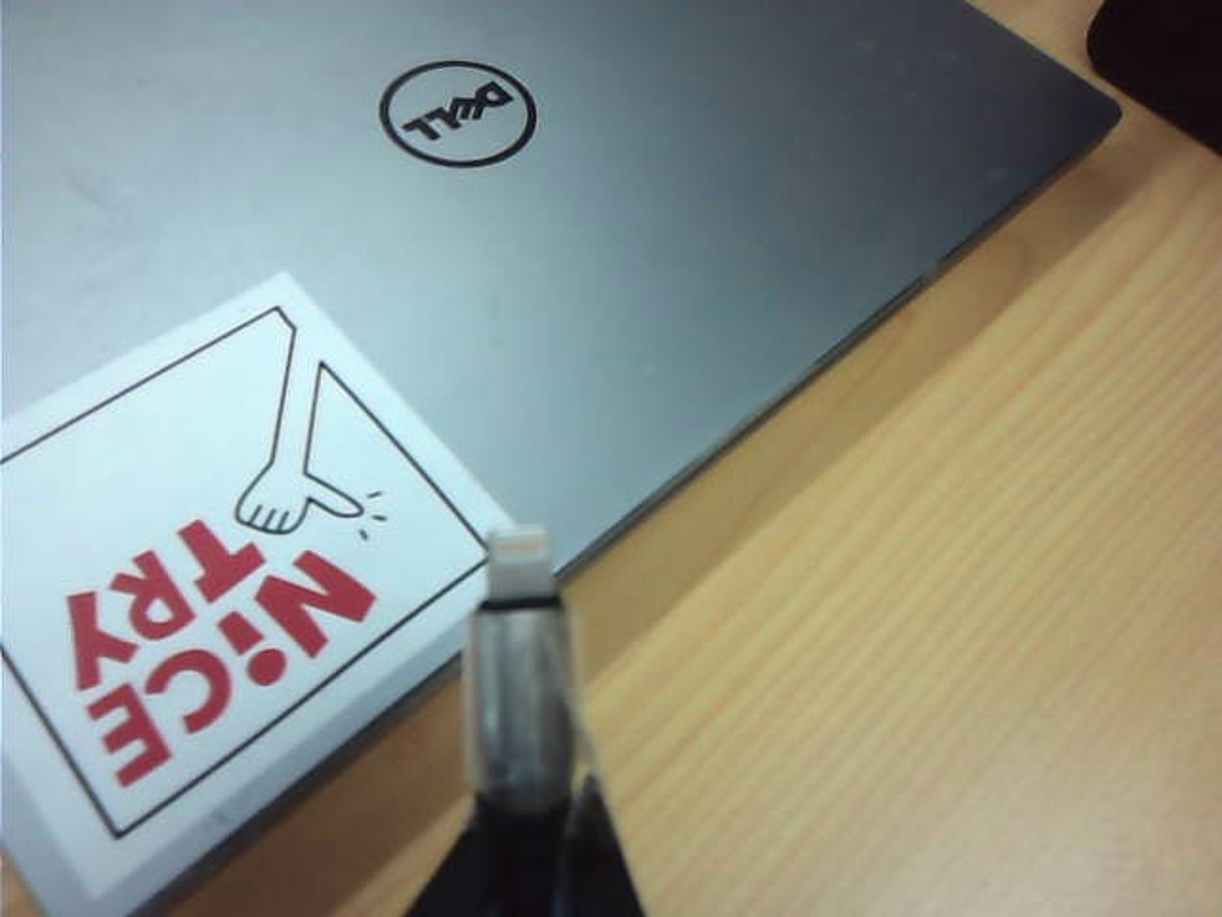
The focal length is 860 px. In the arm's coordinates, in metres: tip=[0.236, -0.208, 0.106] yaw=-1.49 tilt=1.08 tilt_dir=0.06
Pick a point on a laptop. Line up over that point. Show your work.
Laptop: at (596, 228)
Where the gripper would land: (542, 808)
Error right in the picture ≈ 0.002 m
Error up in the picture ≈ 0.146 m
Picture right, in the arm's axes = (cos(yaw), sin(yaw)) = (cos(-1.49), sin(-1.49)) = (0.081, -0.997)
Picture up, in the arm's axes = (-sin(yaw), cos(yaw)) = (0.997, 0.081)
Move = error right × picture right + error up × picture up = 0.002 × (0.081, -0.997) + 0.146 × (0.997, 0.081) = (0.146, 0.010) m
Target = tip + move = (0.236, -0.208) + (0.146, 0.010) = (0.382, -0.198) m
Length of the move = √(0.146² + 0.010²) = 0.146 m
Already lined up (within 0.02 m)? 0.146 ≥ 0.02, so no
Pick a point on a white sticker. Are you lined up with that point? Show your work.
White sticker: at (243, 535)
Where the gripper would land: (542, 808)
Error right in the picture ≈ -0.063 m
Error up in the picture ≈ 0.058 m
Picture right, in the arm's axes = (cos(yaw), sin(yaw)) = (cos(-1.49), sin(-1.49)) = (0.081, -0.997)
Picture up, in the arm's axes = (-sin(yaw), cos(yaw)) = (0.997, 0.081)
Move = error right × picture right + error up × picture up = -0.063 × (0.081, -0.997) + 0.058 × (0.997, 0.081) = (0.053, 0.068) m
Target = tip + move = (0.236, -0.208) + (0.053, 0.068) = (0.289, -0.140) m
Length of the move = √(0.053² + 0.068²) = 0.086 m
Lined up (within 0.02 m)? 0.086 ≥ 0.02, so no
